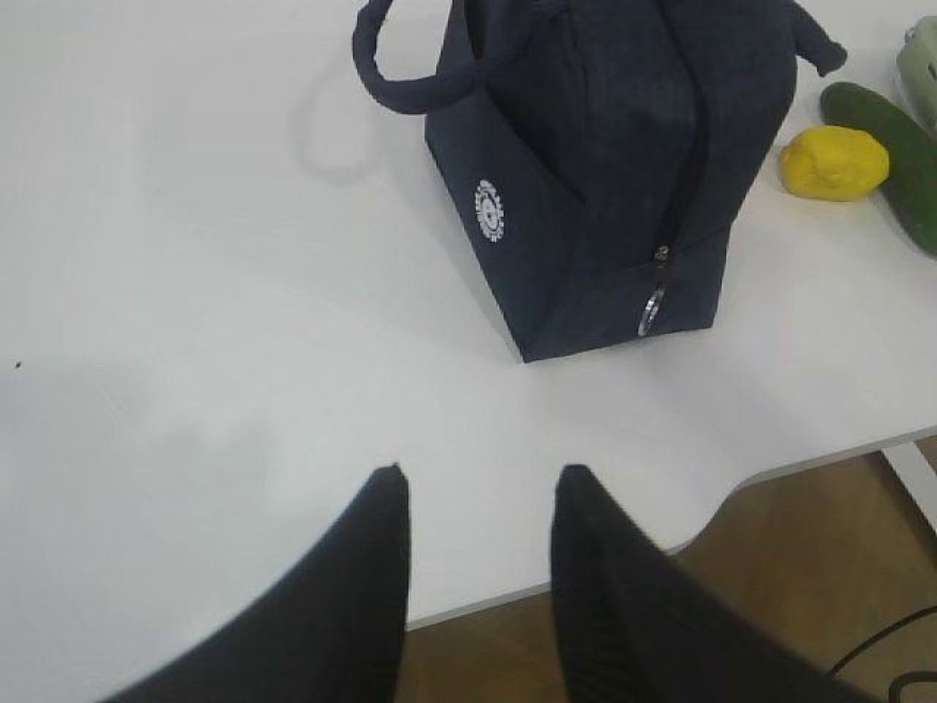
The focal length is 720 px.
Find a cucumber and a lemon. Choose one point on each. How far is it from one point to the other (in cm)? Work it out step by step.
Cucumber: pixel (851, 106), depth ≈ 54.4 cm
Lemon: pixel (830, 161), depth ≈ 49.9 cm
Offset across the image ≈ 6.4 cm
Depth offset = 54.4 - 49.9 = 4.5 cm
Distance = sqrt(offset across the image^2 + depth offset^2) = sqrt(6.4^2 + 4.5^2) = 7.8 cm
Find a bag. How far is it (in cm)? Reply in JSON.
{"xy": [600, 131], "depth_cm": 31.6}
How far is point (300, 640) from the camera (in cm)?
7.1
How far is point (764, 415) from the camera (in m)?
0.428
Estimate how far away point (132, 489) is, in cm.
38.6
